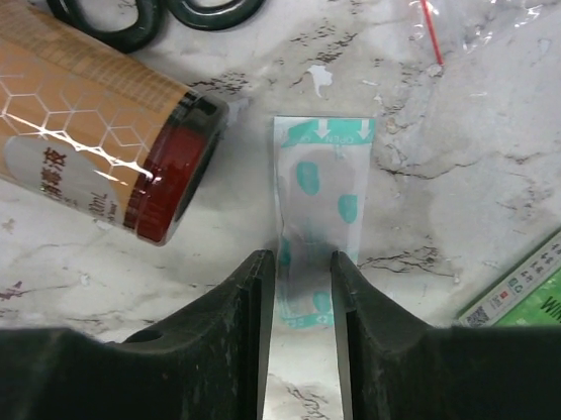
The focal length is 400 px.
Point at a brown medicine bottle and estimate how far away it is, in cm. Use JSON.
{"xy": [94, 131], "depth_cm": 8.8}
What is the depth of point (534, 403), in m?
0.03
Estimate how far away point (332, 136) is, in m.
0.13
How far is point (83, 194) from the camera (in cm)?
9.4
